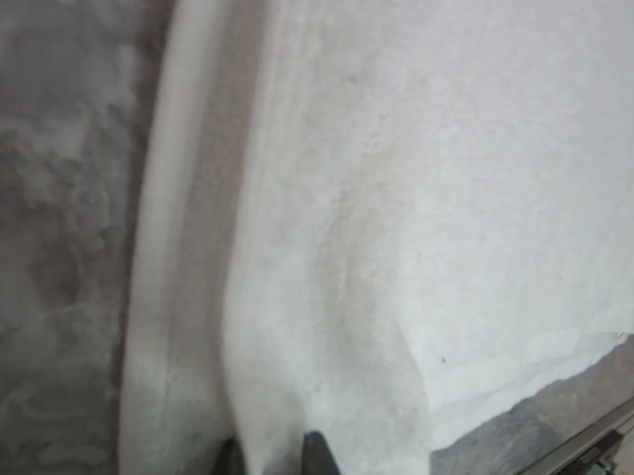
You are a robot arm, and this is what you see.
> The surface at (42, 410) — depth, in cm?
About 6.9 cm.
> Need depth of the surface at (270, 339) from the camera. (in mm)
About 89 mm.
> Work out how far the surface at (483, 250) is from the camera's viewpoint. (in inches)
About 4.7 in.
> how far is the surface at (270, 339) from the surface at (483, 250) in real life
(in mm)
About 63 mm.
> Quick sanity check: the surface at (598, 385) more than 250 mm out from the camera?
Yes.
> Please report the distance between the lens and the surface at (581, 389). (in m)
About 0.322 m.
